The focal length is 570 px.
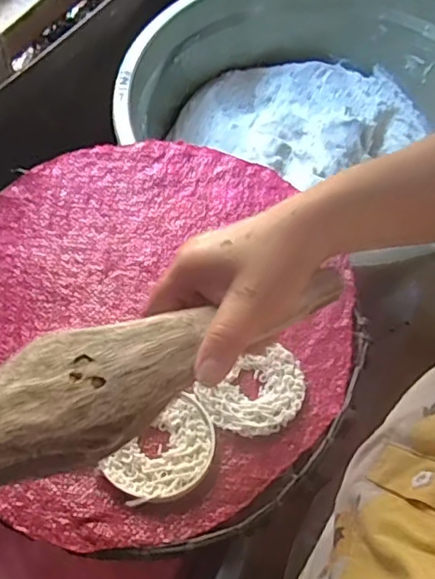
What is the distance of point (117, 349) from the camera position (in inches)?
11.39

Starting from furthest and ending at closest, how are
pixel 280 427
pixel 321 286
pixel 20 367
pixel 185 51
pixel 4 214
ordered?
pixel 185 51, pixel 4 214, pixel 280 427, pixel 321 286, pixel 20 367

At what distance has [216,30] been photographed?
711mm

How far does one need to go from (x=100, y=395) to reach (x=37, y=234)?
0.277 meters

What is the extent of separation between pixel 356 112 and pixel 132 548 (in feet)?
1.955

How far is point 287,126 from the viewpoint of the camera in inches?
28.80

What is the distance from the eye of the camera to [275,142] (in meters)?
0.716

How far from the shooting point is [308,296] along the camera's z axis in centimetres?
33.4

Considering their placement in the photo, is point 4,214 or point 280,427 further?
point 4,214

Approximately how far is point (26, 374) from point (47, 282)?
0.228 m

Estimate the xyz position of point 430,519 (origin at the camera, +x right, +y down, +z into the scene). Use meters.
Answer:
(0.104, 0.115, 0.284)

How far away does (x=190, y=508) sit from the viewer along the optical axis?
38.8 centimetres

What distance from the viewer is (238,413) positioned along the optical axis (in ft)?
1.376

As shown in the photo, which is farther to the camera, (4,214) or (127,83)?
(127,83)

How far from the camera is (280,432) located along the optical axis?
1.370 feet

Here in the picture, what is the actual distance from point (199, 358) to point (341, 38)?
0.603 m

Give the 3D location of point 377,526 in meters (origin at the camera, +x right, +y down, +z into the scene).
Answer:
(0.081, 0.122, 0.290)

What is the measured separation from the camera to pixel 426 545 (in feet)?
0.906

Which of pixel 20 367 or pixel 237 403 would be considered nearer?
pixel 20 367

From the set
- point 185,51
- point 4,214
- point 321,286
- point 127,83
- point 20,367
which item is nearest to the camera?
point 20,367

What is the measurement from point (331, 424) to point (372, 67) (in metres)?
0.528

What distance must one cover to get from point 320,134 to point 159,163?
0.875ft

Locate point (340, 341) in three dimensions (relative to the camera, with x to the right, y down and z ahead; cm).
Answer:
(9.2, 4.3, 45.2)
